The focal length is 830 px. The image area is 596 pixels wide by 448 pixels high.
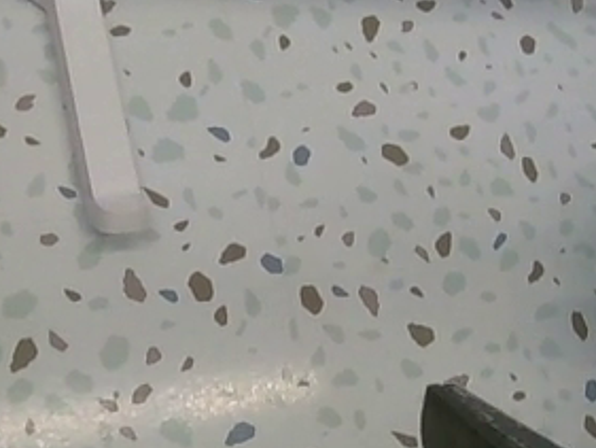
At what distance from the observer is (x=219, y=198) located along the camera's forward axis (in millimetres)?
515

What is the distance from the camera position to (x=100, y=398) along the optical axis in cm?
44.0

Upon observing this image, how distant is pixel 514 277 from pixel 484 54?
7.11 inches

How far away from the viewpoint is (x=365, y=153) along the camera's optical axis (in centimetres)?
57.3

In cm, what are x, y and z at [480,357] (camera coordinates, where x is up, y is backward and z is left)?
(-8.8, -54.7, -11.8)

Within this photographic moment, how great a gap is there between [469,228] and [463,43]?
0.154 metres

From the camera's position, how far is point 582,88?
0.681m

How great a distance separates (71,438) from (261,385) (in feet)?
0.376

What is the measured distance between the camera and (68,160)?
1.592 ft

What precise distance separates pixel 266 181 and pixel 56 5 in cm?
16.8

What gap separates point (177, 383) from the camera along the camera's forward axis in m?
0.460

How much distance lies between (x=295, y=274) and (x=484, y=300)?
137 mm

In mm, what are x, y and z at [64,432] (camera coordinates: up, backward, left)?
(-110, -426, 124)

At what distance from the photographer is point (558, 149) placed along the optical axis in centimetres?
64.5

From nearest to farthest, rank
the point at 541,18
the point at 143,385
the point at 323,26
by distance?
the point at 143,385
the point at 323,26
the point at 541,18

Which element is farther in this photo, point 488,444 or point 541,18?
point 541,18

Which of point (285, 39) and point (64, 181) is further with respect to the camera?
point (285, 39)

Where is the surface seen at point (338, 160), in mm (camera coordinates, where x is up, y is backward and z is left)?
(42, -562, -26)

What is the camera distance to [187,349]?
47.0 cm

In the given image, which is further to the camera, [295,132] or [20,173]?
[295,132]

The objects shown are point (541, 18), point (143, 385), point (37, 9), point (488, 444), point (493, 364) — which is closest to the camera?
point (488, 444)

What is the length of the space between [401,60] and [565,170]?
149 mm

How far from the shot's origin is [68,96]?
0.486 meters
